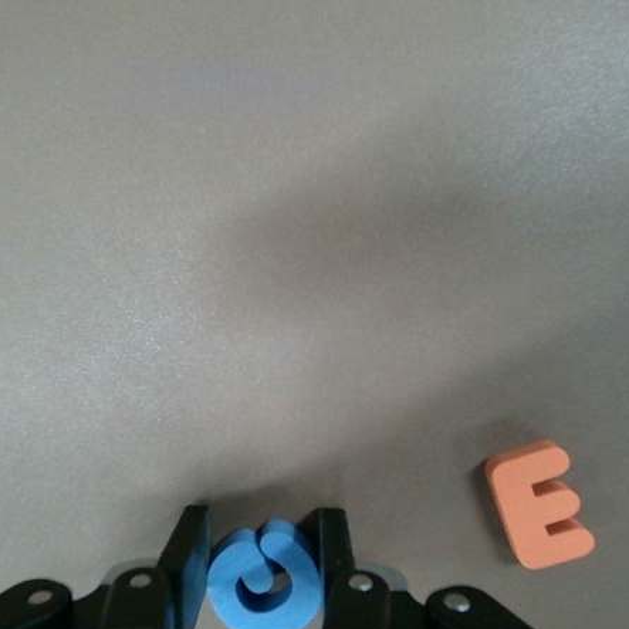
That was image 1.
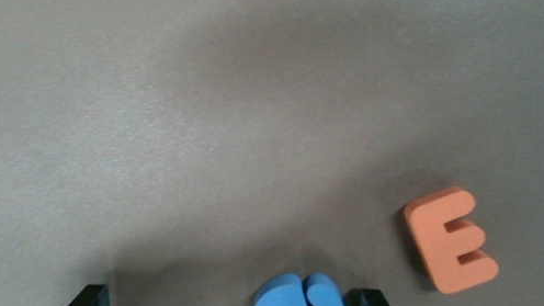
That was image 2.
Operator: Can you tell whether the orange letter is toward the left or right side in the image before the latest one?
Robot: Right
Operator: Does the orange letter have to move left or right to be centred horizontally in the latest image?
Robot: Left
